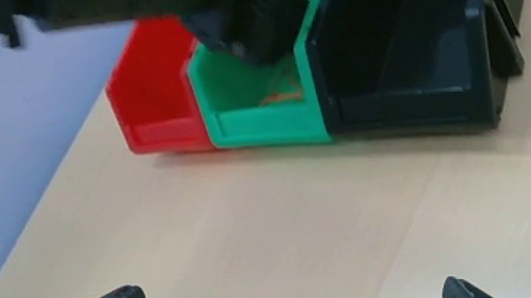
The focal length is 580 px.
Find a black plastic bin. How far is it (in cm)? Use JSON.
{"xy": [412, 44], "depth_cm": 42.0}
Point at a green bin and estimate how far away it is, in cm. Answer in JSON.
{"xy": [237, 105], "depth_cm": 46.9}
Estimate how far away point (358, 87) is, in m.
0.402
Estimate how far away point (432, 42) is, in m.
0.409
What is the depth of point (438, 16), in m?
0.417
